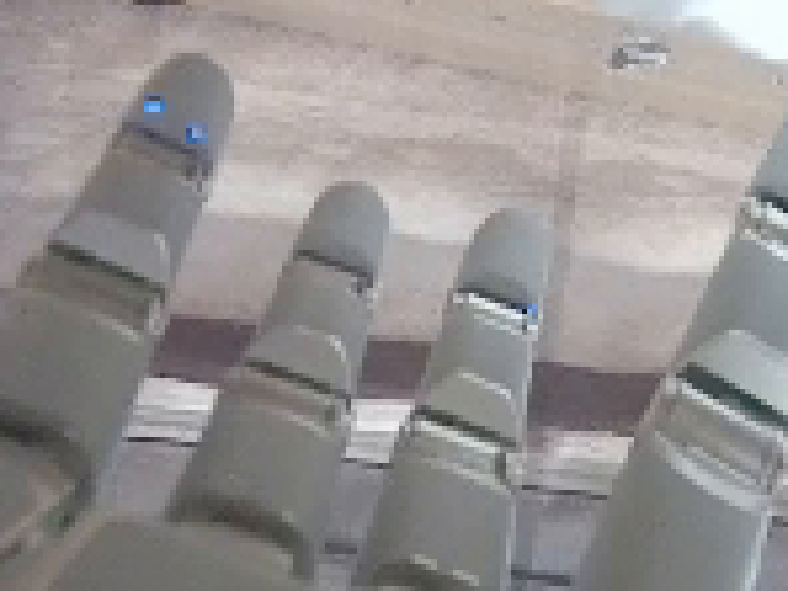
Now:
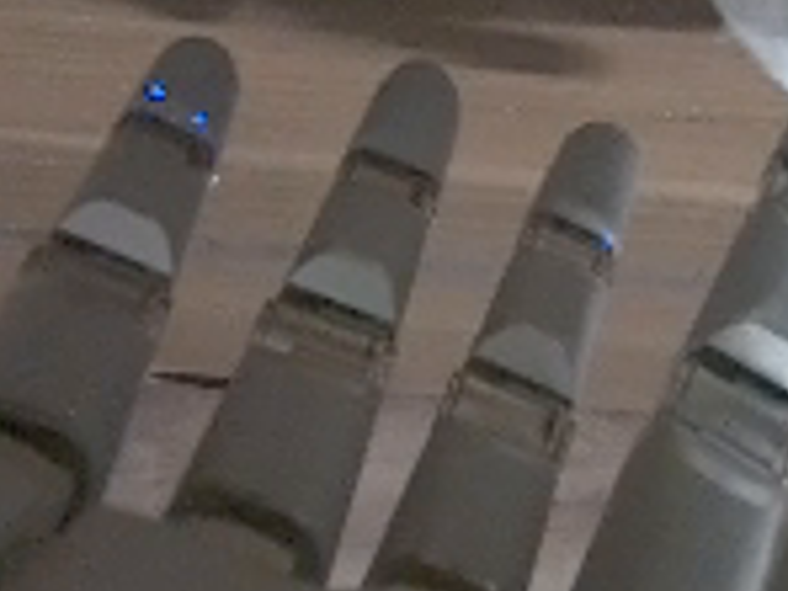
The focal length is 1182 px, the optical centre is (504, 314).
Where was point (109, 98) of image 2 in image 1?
out of view
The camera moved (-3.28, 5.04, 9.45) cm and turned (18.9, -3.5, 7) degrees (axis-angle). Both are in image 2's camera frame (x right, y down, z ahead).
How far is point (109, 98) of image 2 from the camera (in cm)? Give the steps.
In image 1: out of view, so can't triangulate
Depth by eye ≈ 23.3 cm
